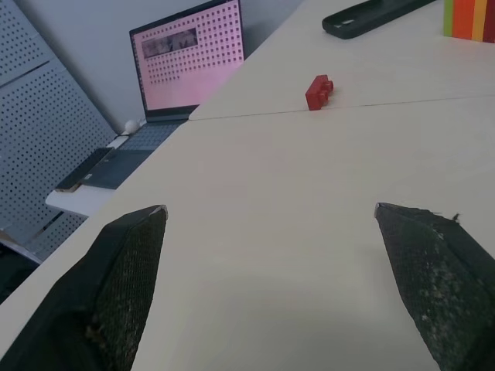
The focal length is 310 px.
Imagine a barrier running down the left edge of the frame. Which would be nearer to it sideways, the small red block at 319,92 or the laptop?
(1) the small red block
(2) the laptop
2
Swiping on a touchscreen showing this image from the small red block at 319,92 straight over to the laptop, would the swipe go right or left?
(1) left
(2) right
1
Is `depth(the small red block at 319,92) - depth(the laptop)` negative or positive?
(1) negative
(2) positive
1
